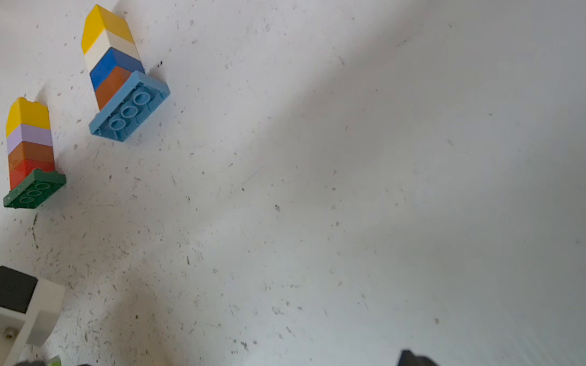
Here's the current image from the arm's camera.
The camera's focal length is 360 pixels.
Input: From where this photo was taken, how far away is the spot at pixel (x=93, y=188)? I need it in cm. Number only.
Output: 30.1
Input: I'd like to know which is nearer the camera: the spot at pixel (x=498, y=111) or the spot at pixel (x=8, y=127).
Output: spot at pixel (x=498, y=111)
Input: If you measured from the camera, would the spot at pixel (x=354, y=116) or the spot at pixel (x=71, y=84) be closer?
Output: spot at pixel (x=354, y=116)
Input: What distance separates the spot at pixel (x=68, y=139) from the camera? I need it in cm. Number only.
Output: 32.8
Input: does the camera sit more than 40 centimeters from the spot at pixel (x=417, y=239)
Reply YES or NO.
Output: NO.
